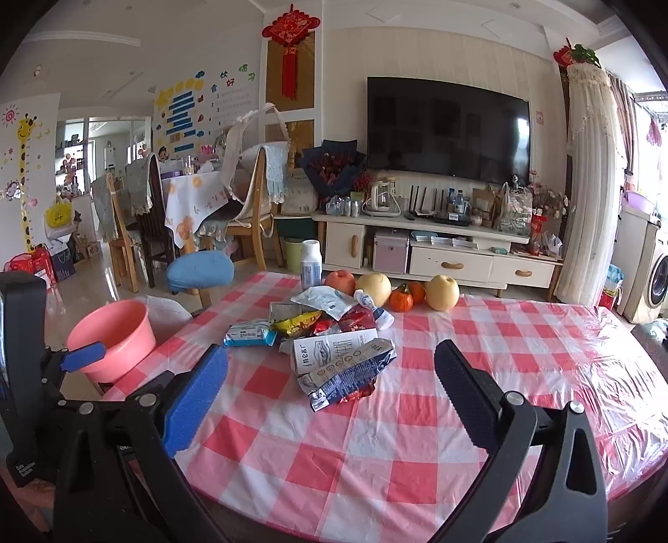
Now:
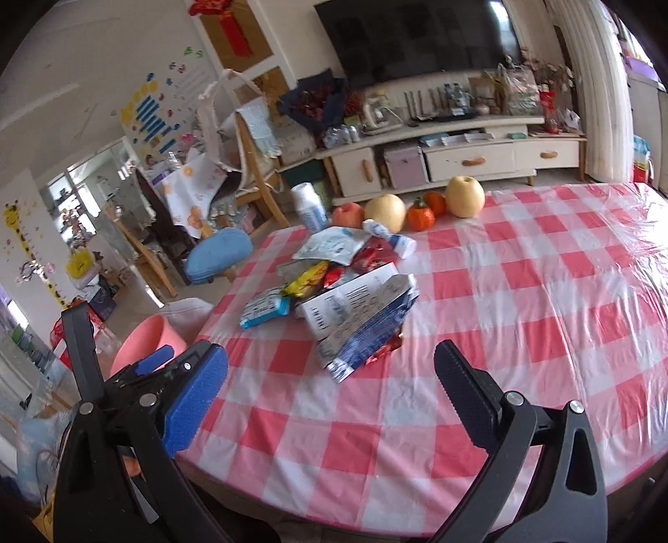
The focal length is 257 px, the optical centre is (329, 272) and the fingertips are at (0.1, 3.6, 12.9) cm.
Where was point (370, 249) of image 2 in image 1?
[358, 313]
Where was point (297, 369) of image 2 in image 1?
[272, 393]
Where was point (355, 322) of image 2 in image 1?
[337, 366]
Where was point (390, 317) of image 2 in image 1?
[372, 367]
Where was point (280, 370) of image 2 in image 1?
[255, 391]
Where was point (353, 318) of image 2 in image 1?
[337, 363]
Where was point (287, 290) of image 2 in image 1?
[278, 325]
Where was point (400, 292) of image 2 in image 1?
[383, 351]
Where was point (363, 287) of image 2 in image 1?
[347, 341]
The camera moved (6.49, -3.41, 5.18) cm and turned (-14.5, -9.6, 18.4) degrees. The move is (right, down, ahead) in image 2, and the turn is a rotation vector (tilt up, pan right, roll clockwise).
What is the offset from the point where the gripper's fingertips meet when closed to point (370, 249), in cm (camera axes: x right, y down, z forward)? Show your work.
Match in image 1: (358, 313)
Lens distortion: small
Corrected for the turn = (358, 313) rotated by (14.5, 9.6, -18.4) degrees = (404, 230)
Disparity in x = 404 − 370 = 34 px
Pixels from centre = 404 − 329 = 75 px
Depth = (focal length × move right − pixels from centre × move ahead) ÷ disparity = (257 × 6.49 − 75 × 5.18) ÷ 34 = (1667.93 − 388.5) ÷ 34 = 1279.43 ÷ 34 = 37.6 cm
Right of the camera ≈ 5.9 cm
Down from the camera ≈ -3.5 cm
Offset = (right, down, depth) − fingertips = (5.9, -3.5, 37.6) − (0.1, 3.6, 12.9) = (5.8, -7.1, 24.7) cm
Between the fingers? no
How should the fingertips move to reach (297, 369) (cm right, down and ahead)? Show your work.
Match in image 1: (272, 393)
Lens distortion: large, but it has little effect on this depth
Corrected for the turn = (272, 393) rotated by (14.5, 9.6, -18.4) degrees = (346, 324)
Disparity in x = 346 − 297 = 49 px
Pixels from centre = 346 − 329 = 17 px
Depth = (focal length × move right − pixels from centre × move ahead) ÷ disparity = (257 × 6.49 − 17 × 5.18) ÷ 49 = (1667.93 − 88.06) ÷ 49 = 1579.87 ÷ 49 = 32.2 cm
Right of the camera ≈ -4.4 cm
Down from the camera ≈ 12.9 cm
Offset = (right, down, depth) − fingertips = (-4.4, 12.9, 32.2) − (0.1, 3.6, 12.9) = (-4.5, 9.3, 19.3) cm
Between the fingers? no
